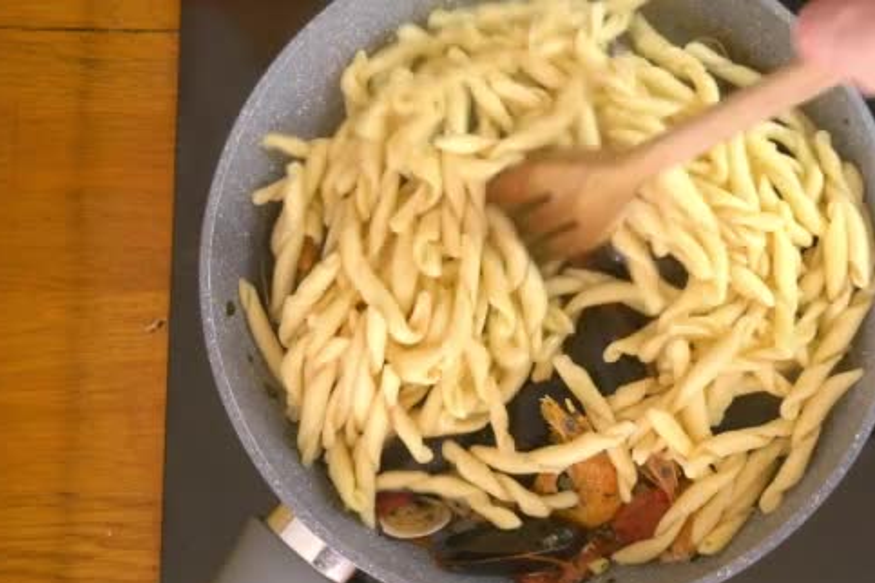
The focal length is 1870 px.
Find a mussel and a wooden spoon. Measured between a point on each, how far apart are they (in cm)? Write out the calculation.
Mussel: pixel (509, 547), depth ≈ 77.2 cm
Wooden spoon: pixel (615, 178), depth ≈ 72.1 cm
Offset across the image ≈ 15.5 cm
Depth offset = 77.2 - 72.1 = 5.1 cm
Straight-line distance = √(offset across the image² + depth offset²) = √(15.5² + 5.1²) = 16.3 cm
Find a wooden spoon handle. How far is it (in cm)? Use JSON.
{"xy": [734, 116], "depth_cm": 66.8}
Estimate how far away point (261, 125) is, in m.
0.78
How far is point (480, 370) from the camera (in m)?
0.77
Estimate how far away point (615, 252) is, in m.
0.80
